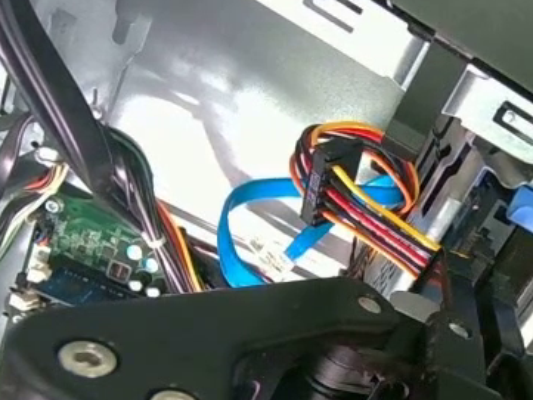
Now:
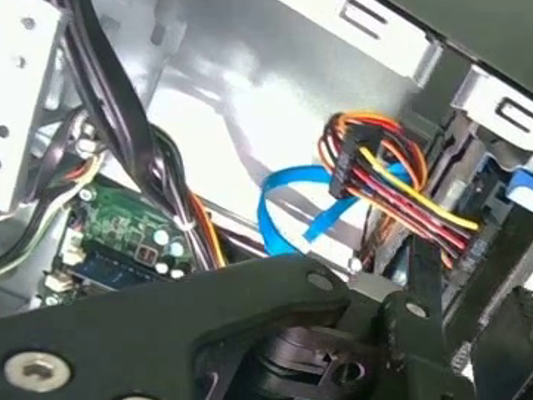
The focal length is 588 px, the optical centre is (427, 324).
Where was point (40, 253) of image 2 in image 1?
[6, 267]
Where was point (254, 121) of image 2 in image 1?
[235, 127]
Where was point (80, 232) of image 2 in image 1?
[47, 246]
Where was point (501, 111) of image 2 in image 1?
[501, 118]
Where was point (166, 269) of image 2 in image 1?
[140, 287]
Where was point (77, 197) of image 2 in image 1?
[42, 208]
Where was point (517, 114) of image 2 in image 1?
[520, 122]
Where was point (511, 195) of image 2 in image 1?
[513, 216]
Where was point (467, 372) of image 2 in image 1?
out of view
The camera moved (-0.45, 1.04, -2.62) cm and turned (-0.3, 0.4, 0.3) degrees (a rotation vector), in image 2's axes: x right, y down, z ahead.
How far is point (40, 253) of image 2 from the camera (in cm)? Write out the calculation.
Match in image 1: (6, 267)
Lens distortion: too large to triangulate
Depth ≈ 33.5 cm
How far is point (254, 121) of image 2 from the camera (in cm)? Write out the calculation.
Match in image 1: (235, 127)
Lens distortion: small
Without the rotation = (235, 127) rotated by (0.3, -0.4, -0.3) degrees = (229, 124)
Parallax in x = 229 - 254 = -25 px
Pixels from centre = 229 - 427 = -198 px
Depth = (focal length × move right - pixels from centre × move ahead) / parallax = (588 × (-0.45) - (-198) × (-2.62)) / (-25) = (-264.6 - 518.76) / (-25) = -783.36 / (-25) = 31.3 cm
